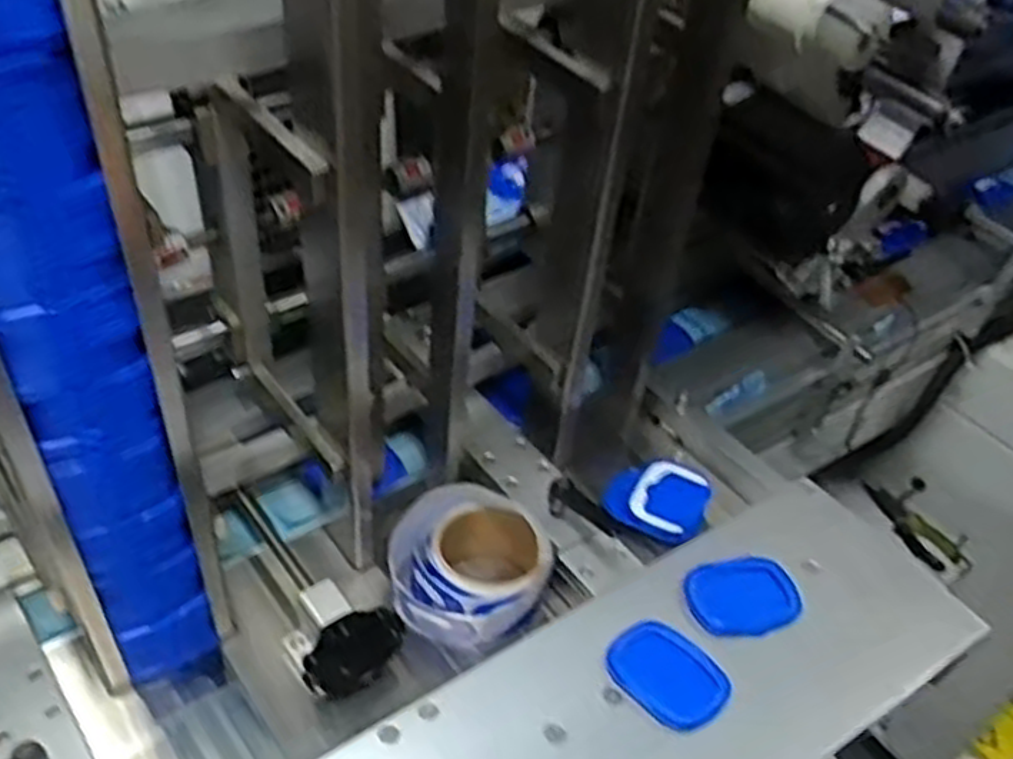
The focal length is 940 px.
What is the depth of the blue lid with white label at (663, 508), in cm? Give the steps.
Opposite edges: (601, 500), (710, 500)
Real size ~ 9.6 cm
Apparent size = 710 - 601 = 109 px
Depth = focal length * real size / apparent size = 940 * 9.6 / 109 = 82.8 cm
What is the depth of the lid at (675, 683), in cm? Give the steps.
Opposite edges: (620, 634), (716, 717)
Real size ~ 8.8 cm
Apparent size = sqrt((716 - 620)**2 + (717 - 634)**2) = 127 px
Depth = focal length * real size / apparent size = 940 * 8.8 / 127 = 65.1 cm
